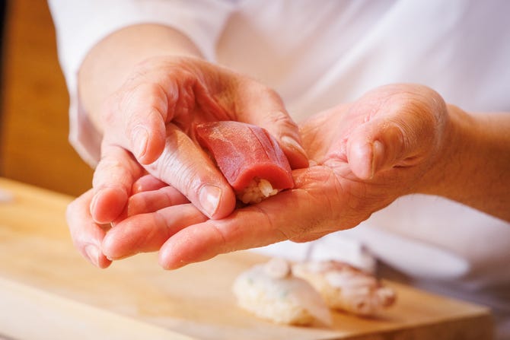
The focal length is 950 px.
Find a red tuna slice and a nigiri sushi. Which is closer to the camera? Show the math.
Red tuna slice: at (245, 155), depth ~ 41.7 cm
Nigiri sushi: at (346, 287), depth ~ 53.7 cm
Comparison: 41.7 < 53.7
Closer to the camera: red tuna slice
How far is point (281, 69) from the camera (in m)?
0.692
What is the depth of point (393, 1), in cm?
66.2
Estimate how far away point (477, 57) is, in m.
0.621
